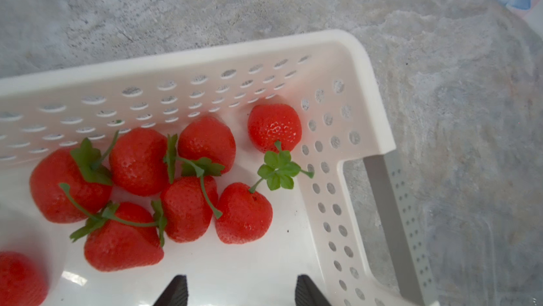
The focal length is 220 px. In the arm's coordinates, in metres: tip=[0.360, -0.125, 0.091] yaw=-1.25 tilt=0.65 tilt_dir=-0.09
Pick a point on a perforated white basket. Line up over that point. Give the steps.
Perforated white basket: pixel (7, 120)
Going straight down, the gripper lands at: (213, 242)
Error right in the image ≈ -0.095 m
Error up in the image ≈ 0.064 m
Image right, in the arm's axes = (cos(yaw), sin(yaw)) = (cos(-1.25), sin(-1.25)) = (0.315, -0.949)
Image up, in the arm's axes = (-sin(yaw), cos(yaw)) = (0.949, 0.315)
Move = error right · image right + error up · image up = -0.095 · (0.315, -0.949) + 0.064 · (0.949, 0.315) = (0.031, 0.110) m
Target = tip + move = (0.360, -0.125) + (0.031, 0.110) = (0.391, -0.015) m
Length of the move = √(0.031² + 0.110²) = 0.114 m
Lined up before the move (within 0.02 m)? 0.114 ≥ 0.02, so no
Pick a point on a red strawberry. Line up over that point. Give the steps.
Red strawberry: pixel (244, 222)
Going straight down, the gripper lands at: (213, 242)
Error right in the image ≈ 0.012 m
Error up in the image ≈ 0.018 m
Image right, in the arm's axes = (cos(yaw), sin(yaw)) = (cos(-1.25), sin(-1.25)) = (0.315, -0.949)
Image up, in the arm's axes = (-sin(yaw), cos(yaw)) = (0.949, 0.315)
Move = error right · image right + error up · image up = 0.012 · (0.315, -0.949) + 0.018 · (0.949, 0.315) = (0.021, -0.006) m
Target = tip + move = (0.360, -0.125) + (0.021, -0.006) = (0.381, -0.131) m
Length of the move = √(0.021² + (-0.006)²) = 0.022 m
Lined up before the move (within 0.02 m)? 0.022 ≥ 0.02, so no
